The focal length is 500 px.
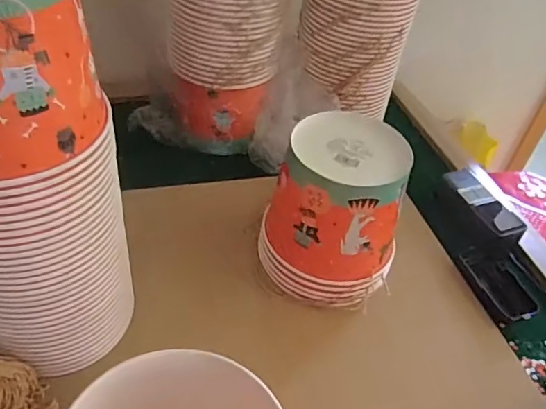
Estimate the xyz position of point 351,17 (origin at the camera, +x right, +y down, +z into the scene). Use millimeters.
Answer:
(109, -260, 699)

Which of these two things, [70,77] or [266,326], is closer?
[70,77]

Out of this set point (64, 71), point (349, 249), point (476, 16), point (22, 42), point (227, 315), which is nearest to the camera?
point (22, 42)

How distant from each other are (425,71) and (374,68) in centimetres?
76.3

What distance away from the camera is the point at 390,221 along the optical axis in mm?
540

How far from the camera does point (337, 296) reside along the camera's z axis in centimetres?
57.9

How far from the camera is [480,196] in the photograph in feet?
2.345

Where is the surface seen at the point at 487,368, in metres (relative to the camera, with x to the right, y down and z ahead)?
(0.237, 0.182, 0.561)

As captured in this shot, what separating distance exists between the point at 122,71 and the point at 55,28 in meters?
0.647

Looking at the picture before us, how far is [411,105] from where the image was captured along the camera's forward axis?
0.925 meters

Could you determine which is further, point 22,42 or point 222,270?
point 222,270

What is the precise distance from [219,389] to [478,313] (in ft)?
1.090

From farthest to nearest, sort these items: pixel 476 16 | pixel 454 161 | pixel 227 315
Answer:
pixel 476 16, pixel 454 161, pixel 227 315

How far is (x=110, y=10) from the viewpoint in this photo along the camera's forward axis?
866mm

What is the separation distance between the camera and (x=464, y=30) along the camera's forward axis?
1.341 m

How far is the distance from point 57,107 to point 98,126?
0.048 m

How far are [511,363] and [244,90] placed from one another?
48.7cm

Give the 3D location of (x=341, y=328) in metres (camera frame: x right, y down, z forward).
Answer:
(0.079, 0.143, 0.581)

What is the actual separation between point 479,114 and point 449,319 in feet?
3.174

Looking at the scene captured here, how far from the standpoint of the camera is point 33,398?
45.4 centimetres

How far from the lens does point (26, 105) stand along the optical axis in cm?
30.7

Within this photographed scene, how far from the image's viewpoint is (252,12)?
2.066ft

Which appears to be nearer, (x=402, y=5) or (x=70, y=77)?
(x=70, y=77)
